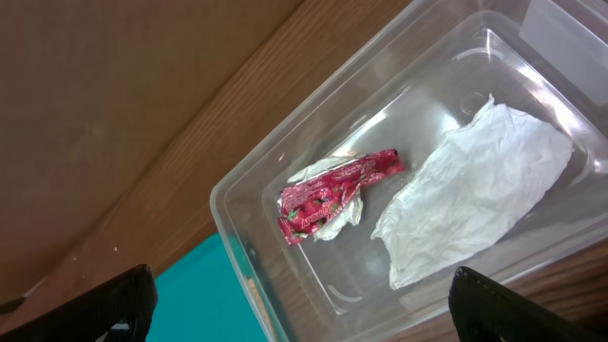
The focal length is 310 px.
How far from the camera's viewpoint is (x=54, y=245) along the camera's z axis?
632 millimetres

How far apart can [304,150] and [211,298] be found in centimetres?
26.0

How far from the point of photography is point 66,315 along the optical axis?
6.2 cm

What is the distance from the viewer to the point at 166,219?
513mm

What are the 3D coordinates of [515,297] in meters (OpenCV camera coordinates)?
(0.050, 0.030, 0.071)

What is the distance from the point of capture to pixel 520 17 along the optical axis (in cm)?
26.6

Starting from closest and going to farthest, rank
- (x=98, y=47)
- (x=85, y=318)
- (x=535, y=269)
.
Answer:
(x=85, y=318), (x=535, y=269), (x=98, y=47)

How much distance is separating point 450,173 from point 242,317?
1.045ft

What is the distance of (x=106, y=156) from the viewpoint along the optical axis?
47.4 centimetres

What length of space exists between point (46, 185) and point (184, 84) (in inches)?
10.71

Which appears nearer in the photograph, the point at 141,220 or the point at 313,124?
the point at 313,124

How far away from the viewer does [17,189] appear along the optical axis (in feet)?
1.46

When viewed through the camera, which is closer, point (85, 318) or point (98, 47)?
point (85, 318)

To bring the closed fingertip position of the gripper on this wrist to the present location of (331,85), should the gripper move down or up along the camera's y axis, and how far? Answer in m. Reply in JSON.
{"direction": "up", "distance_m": 0.107}

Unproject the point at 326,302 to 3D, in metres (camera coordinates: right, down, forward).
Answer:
(0.029, 0.152, 0.352)

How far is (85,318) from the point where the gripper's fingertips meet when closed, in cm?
5.5

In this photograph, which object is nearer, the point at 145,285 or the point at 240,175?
the point at 145,285

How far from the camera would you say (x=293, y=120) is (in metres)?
0.27

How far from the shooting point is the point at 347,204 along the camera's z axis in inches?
12.20

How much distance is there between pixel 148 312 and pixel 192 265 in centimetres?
40.8

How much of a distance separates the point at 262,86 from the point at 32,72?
0.25 meters

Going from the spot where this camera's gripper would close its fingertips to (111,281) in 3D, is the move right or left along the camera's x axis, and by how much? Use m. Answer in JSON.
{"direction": "left", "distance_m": 0.048}

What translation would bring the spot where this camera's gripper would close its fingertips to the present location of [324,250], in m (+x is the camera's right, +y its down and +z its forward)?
(0.027, 0.058, 0.260)

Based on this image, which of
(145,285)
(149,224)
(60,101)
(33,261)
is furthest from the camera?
(33,261)

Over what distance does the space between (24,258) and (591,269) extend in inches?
34.90

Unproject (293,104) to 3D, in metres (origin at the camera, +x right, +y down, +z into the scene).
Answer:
(-0.011, -0.083, 0.396)

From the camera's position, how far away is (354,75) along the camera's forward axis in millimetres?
264
